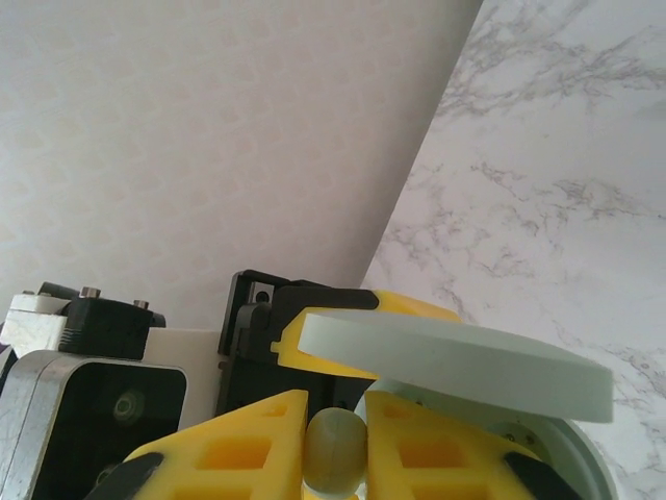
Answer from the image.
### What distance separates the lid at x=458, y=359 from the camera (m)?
Close to 0.058 meters.

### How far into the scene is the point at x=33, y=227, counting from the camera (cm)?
It's about 55.9 centimeters away.

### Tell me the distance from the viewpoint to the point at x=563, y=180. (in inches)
17.3 inches or so.

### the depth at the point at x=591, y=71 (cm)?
The point at x=591, y=71 sits about 44.8 centimeters away.

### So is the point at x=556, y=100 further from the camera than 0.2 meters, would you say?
yes

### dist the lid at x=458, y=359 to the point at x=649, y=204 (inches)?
They're about 15.8 inches apart.

